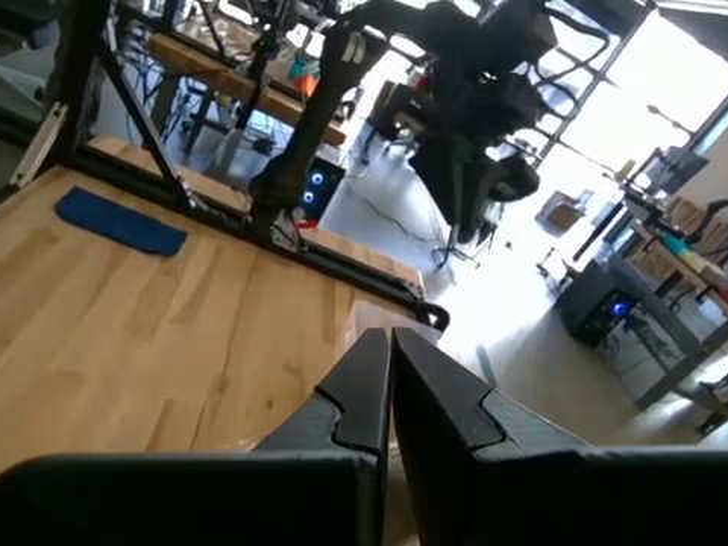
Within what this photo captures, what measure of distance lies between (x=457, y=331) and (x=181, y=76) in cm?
198.4

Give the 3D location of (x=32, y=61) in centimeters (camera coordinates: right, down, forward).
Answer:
(-151.9, -97.0, 218.9)

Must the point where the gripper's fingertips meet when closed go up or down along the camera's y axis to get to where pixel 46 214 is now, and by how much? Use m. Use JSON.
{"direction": "up", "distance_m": 0.105}

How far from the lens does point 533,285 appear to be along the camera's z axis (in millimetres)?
4163

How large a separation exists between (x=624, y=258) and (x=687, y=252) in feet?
1.611

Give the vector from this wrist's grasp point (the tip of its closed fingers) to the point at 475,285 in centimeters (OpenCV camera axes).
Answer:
(79.8, 7.4, 348.2)

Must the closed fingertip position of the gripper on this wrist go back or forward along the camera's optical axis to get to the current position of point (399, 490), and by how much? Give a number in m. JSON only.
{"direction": "forward", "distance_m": 0.496}

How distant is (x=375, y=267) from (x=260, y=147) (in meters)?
2.584

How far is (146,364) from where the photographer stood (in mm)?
601

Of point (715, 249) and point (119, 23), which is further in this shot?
point (715, 249)

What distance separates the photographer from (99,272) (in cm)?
68.5

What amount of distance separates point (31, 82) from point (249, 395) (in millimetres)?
2448

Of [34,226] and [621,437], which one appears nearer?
[34,226]

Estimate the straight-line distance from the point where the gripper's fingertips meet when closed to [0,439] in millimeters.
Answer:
511

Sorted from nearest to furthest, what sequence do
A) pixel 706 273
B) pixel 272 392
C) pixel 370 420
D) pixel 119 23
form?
pixel 370 420 < pixel 272 392 < pixel 119 23 < pixel 706 273

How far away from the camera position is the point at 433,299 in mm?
3104

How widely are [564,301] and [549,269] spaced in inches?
30.61

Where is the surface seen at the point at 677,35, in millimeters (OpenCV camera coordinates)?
(2826, -2141, 4442)

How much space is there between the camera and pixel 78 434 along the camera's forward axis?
49.4 cm

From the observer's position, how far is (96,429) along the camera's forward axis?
0.506 metres

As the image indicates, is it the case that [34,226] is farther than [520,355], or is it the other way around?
[520,355]

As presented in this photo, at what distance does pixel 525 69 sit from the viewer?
0.467 meters

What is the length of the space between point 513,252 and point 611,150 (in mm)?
1518

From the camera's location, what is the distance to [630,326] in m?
3.655

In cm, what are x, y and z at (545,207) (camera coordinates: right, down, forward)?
(198.0, -72.3, 541.7)

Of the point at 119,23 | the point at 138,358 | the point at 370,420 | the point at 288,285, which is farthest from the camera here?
the point at 119,23

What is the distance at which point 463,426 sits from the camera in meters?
0.065
